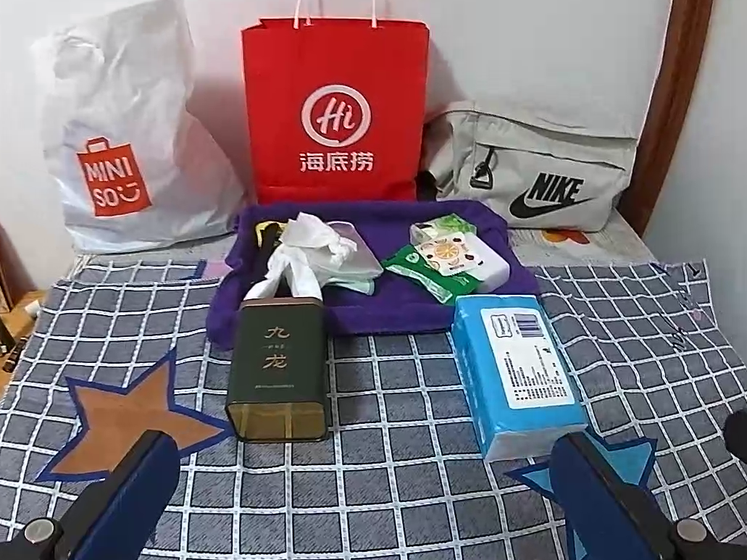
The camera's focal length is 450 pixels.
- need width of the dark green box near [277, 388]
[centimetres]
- Around 7.7 centimetres across.
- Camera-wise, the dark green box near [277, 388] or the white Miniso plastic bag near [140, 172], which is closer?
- Going with the dark green box.
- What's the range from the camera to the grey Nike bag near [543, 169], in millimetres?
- I'd say 573 millimetres.
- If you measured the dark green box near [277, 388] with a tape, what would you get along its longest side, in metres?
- It's 0.129 metres long.
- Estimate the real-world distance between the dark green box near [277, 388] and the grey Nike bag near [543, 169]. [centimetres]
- Approximately 47.5 centimetres.
